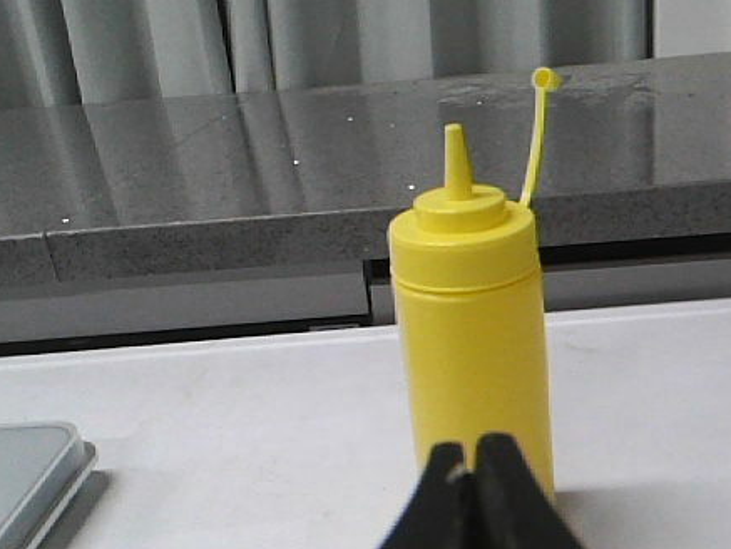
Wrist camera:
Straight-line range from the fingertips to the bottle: 20.0 centimetres.
